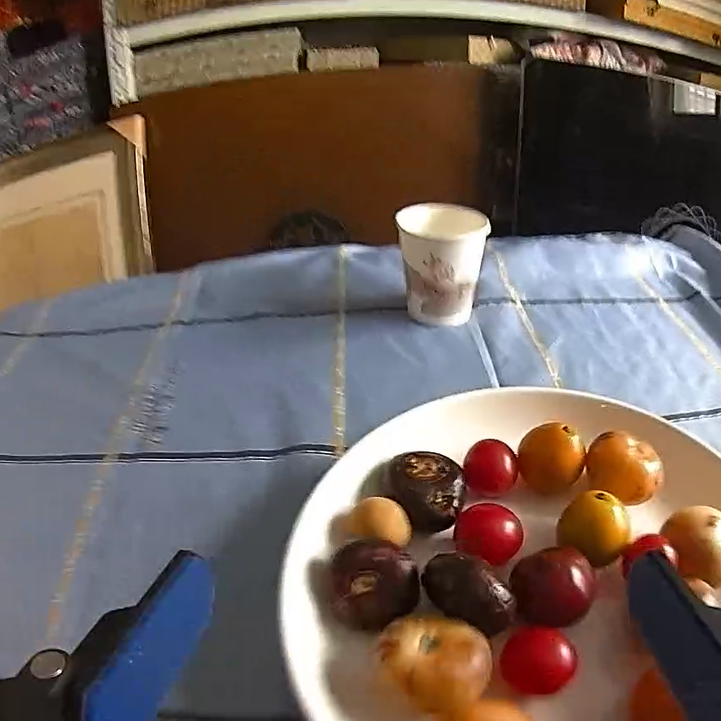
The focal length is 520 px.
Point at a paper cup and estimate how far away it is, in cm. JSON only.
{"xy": [442, 240], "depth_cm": 36.7}
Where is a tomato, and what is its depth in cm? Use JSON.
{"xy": [536, 662], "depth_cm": 18.6}
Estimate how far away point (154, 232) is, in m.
1.06
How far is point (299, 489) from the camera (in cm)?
29.1
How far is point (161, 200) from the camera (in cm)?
102.4
